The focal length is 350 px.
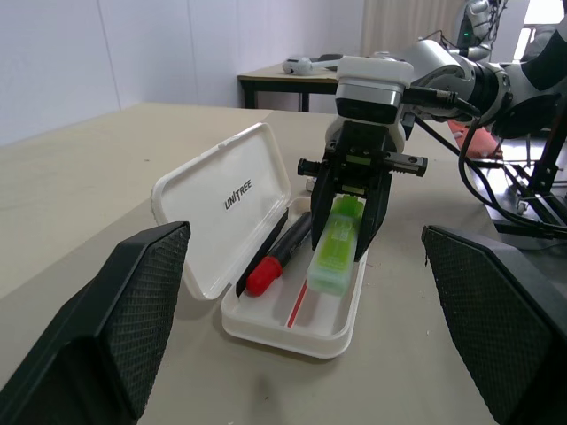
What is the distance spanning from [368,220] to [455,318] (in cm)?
15.2

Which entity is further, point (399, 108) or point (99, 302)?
point (399, 108)

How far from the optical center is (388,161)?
9.55 inches

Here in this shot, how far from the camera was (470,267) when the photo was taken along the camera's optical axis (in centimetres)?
7.8

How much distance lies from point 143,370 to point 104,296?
0.018 m

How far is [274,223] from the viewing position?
1.109 feet

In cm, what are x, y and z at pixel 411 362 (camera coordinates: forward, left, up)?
(19.8, -7.4, -8.6)

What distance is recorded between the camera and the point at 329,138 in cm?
27.4

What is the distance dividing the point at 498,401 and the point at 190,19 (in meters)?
1.120

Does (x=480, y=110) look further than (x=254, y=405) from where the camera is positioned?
Yes

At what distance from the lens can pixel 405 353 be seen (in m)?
0.204

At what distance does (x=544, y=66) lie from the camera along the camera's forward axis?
32.9cm

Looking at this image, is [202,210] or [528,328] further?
[202,210]

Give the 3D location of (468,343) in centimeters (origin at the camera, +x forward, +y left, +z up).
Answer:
(7.8, -4.2, -3.0)

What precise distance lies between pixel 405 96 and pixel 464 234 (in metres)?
0.157

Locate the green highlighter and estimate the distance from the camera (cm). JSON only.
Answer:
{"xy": [336, 246], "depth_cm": 22.4}

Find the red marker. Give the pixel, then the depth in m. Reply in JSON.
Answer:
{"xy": [274, 261], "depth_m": 0.267}

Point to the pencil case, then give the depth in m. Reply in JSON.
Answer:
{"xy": [337, 320], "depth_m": 0.225}

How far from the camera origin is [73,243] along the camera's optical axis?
326mm

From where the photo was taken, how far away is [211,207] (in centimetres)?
25.1
